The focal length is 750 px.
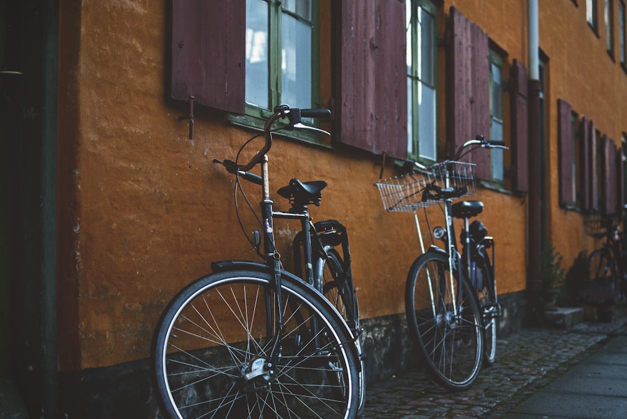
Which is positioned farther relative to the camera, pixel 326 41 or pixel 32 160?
pixel 326 41

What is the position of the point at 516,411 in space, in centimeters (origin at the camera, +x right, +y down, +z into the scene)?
(114, 113, 420)

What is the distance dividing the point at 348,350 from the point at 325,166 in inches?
72.7

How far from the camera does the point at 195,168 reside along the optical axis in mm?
3633

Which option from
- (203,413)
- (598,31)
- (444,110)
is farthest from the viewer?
(598,31)

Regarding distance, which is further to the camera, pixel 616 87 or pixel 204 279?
pixel 616 87

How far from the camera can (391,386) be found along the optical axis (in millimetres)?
4949

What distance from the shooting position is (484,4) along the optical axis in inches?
309

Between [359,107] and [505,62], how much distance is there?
4.16 metres

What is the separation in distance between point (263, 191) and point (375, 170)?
2.11 meters

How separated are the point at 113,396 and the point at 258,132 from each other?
1.66 m

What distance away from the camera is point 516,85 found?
28.4 ft

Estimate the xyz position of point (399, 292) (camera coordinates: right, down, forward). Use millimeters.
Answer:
(645, 628, 5652)

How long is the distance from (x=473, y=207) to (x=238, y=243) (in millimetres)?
2422

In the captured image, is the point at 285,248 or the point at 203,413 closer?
the point at 203,413

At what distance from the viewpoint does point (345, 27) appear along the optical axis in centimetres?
495

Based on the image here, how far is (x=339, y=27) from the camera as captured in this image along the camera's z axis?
491 cm

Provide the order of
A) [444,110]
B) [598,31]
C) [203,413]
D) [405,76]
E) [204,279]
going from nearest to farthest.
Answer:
[204,279]
[203,413]
[405,76]
[444,110]
[598,31]

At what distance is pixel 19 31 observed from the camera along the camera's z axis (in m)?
3.04

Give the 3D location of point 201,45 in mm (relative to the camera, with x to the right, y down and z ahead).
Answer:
(-544, -798, 3646)

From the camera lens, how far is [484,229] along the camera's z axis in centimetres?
598

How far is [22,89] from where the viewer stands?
9.96ft

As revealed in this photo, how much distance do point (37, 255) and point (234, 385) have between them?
3.08ft
